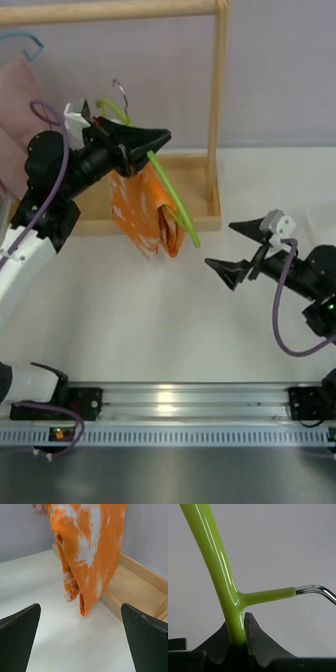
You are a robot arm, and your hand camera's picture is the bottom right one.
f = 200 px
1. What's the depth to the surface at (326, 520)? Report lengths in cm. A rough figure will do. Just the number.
80
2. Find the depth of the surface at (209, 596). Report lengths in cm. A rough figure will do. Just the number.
80
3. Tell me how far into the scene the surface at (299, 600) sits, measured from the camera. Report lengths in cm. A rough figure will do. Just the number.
82
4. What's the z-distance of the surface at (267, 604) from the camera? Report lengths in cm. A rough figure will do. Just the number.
82
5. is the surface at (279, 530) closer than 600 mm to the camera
No
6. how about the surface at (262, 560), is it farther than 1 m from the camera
No
